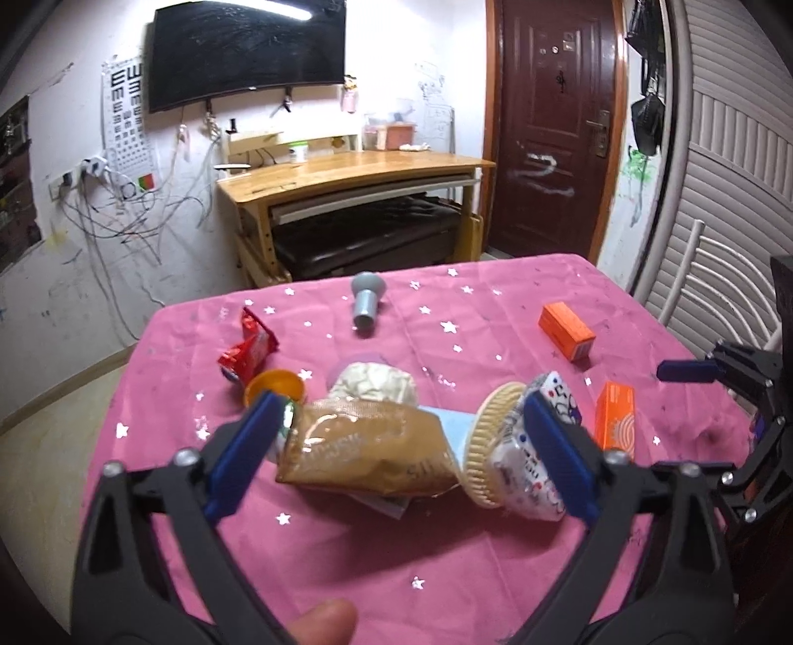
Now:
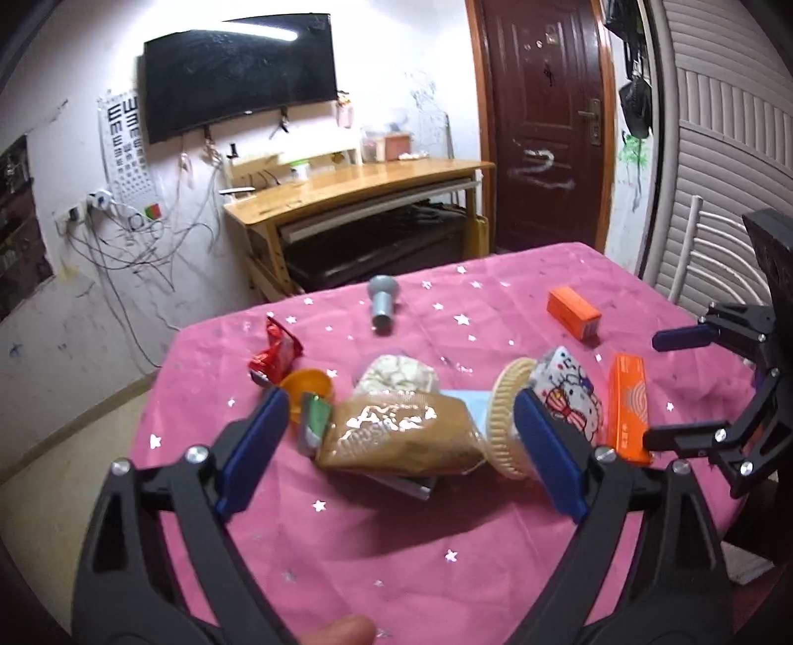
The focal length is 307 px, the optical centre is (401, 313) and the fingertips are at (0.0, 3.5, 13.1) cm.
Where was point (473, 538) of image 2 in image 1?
[442, 566]
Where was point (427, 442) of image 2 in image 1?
[400, 461]
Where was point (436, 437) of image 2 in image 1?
[410, 456]
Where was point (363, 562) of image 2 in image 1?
[327, 581]
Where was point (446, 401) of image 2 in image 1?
[422, 416]
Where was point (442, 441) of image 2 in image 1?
[416, 461]
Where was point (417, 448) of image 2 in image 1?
[389, 467]
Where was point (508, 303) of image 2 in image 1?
[498, 313]
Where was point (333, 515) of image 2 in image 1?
[297, 529]
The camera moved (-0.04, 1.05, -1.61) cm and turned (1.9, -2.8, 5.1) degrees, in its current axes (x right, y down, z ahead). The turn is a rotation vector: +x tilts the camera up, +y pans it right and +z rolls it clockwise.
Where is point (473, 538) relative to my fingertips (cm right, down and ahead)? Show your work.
Same point in image 1: (442, 566)
Lens distortion: too large to triangulate
Estimated depth ≈ 12.1 cm
Right of the camera ≈ 3.7 cm
Down from the camera ≈ 11.4 cm
Offset = (right, down, depth) - fingertips = (3.7, 11.4, 12.1) - (0.0, 3.5, 13.1) = (3.7, 7.9, -1.0) cm
Would the fingertips close on that exact spot? no
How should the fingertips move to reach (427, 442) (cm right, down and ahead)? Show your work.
Same point in image 1: (400, 461)
Lens distortion: too large to triangulate
Estimated depth ≈ 12.8 cm
Right of the camera ≈ 1.2 cm
Down from the camera ≈ 5.8 cm
Offset = (right, down, depth) - fingertips = (1.2, 5.8, 12.8) - (0.0, 3.5, 13.1) = (1.2, 2.3, -0.3) cm
Would the fingertips close on that exact spot? no
